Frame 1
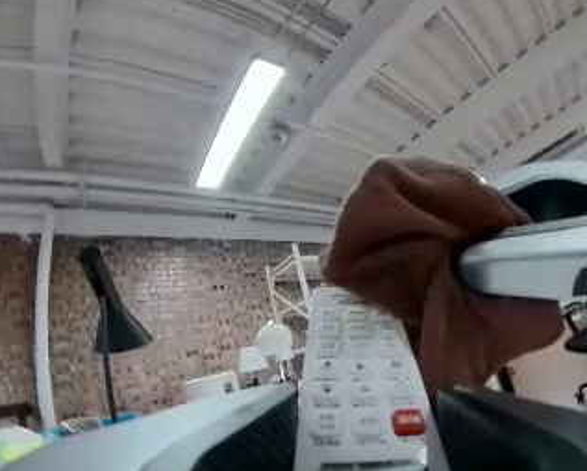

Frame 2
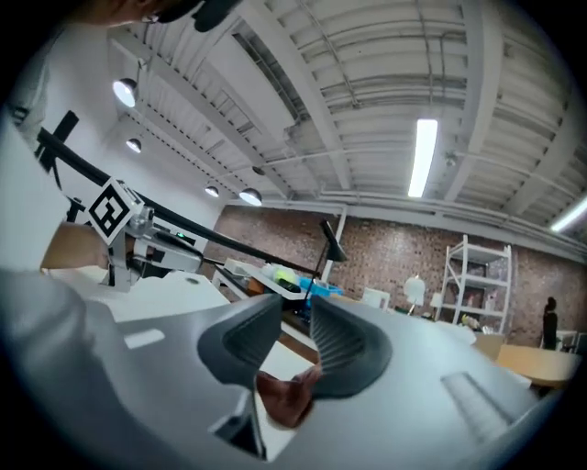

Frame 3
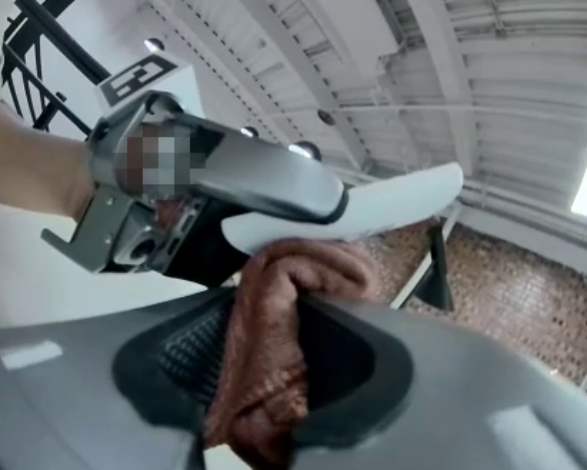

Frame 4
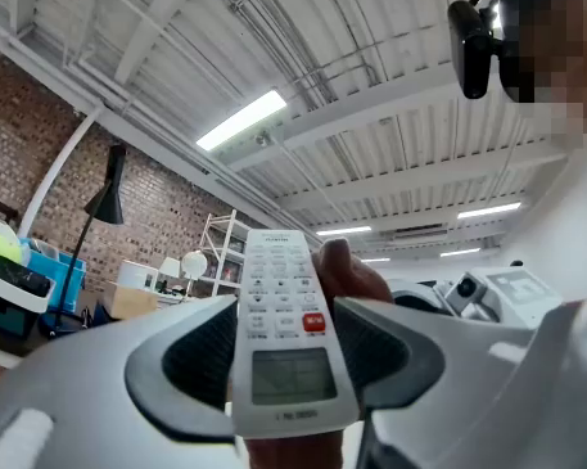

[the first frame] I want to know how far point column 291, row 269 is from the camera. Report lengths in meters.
2.89m
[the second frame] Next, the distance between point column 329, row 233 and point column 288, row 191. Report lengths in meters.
3.44m
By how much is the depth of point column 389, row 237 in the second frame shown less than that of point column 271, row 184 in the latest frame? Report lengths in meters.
1.30m
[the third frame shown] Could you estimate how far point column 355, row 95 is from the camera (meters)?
2.55m
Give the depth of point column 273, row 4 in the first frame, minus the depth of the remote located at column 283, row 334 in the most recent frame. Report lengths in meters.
1.50m
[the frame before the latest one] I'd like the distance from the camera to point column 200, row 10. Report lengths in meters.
2.36m
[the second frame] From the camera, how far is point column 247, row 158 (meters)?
2.86m
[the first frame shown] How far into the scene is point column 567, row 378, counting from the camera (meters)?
1.35m
